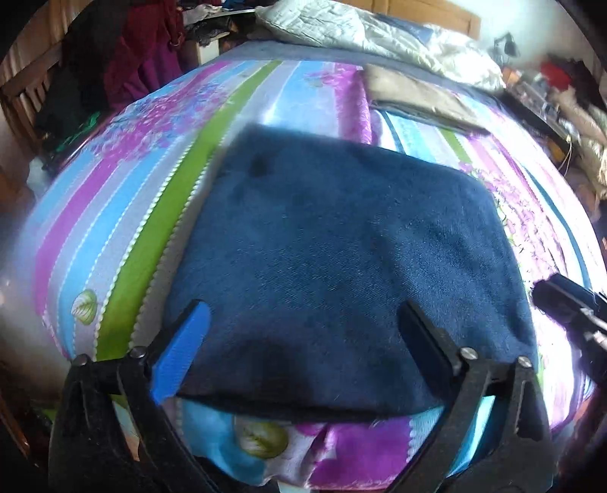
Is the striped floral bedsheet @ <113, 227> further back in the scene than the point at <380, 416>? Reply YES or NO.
YES
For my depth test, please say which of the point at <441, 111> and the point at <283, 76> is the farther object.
point at <283, 76>
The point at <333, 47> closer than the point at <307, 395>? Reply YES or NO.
NO
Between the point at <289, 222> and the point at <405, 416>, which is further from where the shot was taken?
point at <289, 222>
